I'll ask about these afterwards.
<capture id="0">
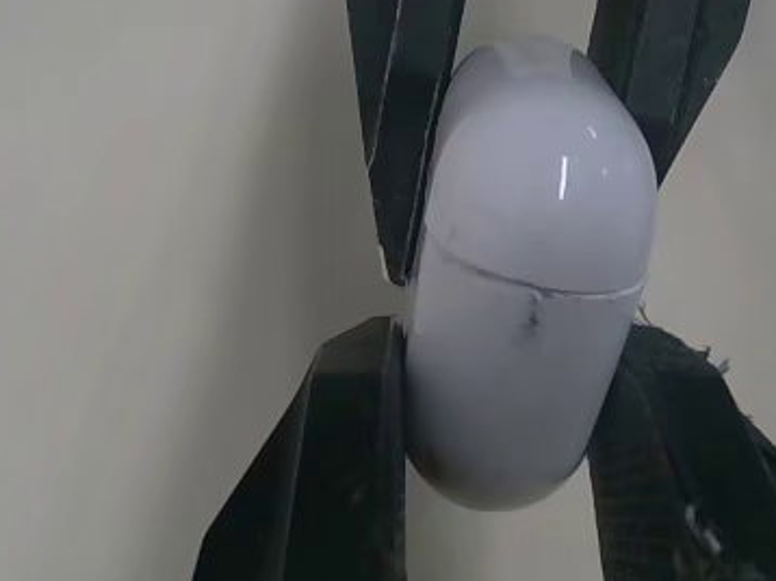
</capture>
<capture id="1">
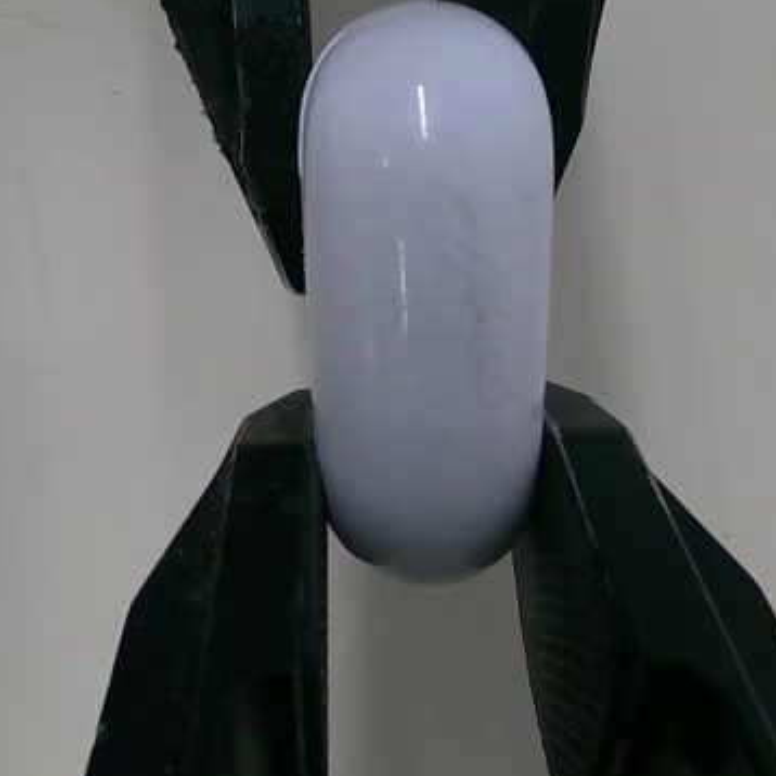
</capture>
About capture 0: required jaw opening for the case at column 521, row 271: 1.9 cm
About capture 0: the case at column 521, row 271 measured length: 4.5 cm
